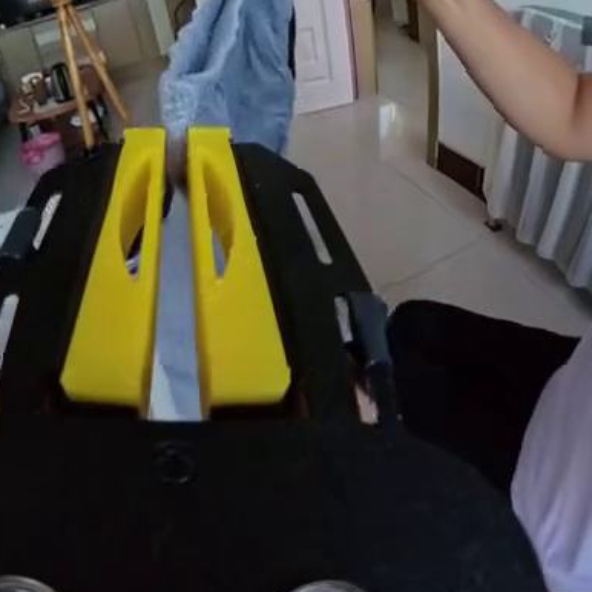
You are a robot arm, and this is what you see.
depth reading for the spot at pixel (x=422, y=74): 3.4 m
lens-to-spot at pixel (x=459, y=171) distance: 2.2 m
the spot at pixel (x=407, y=166) depth value: 2.5 m
the spot at pixel (x=92, y=9) z-depth: 3.2 m
